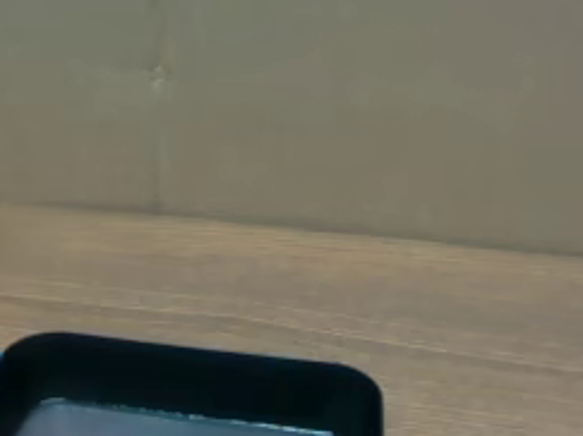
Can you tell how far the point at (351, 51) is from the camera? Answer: About 0.575 m
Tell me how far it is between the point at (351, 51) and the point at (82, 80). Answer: About 0.211 m
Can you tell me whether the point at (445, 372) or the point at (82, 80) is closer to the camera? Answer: The point at (445, 372)
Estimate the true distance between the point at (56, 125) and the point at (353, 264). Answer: About 0.267 m
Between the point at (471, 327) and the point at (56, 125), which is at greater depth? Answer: The point at (56, 125)
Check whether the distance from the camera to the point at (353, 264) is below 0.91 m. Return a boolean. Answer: True
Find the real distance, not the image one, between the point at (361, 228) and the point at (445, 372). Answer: About 0.198 m
